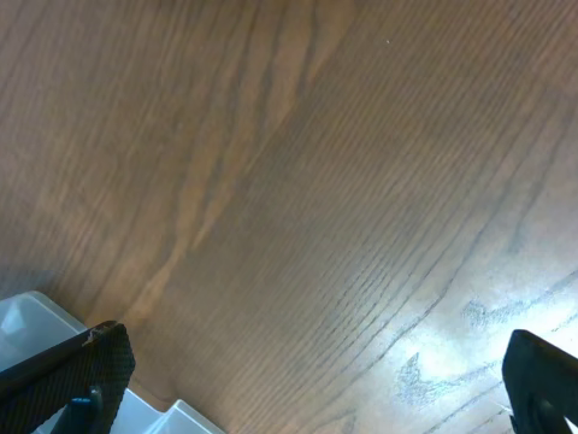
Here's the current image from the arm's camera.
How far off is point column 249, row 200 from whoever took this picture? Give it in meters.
0.292 m
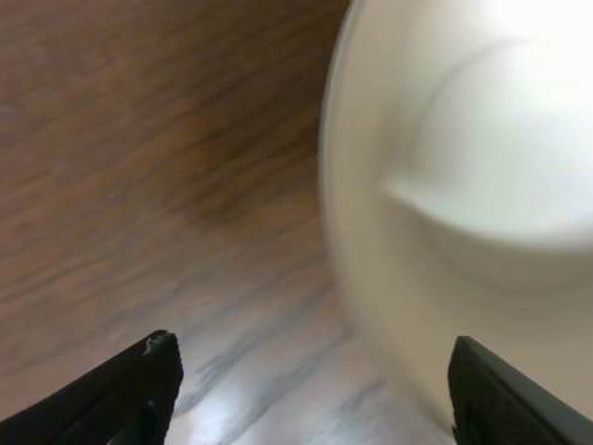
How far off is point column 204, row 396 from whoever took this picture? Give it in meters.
0.154 m
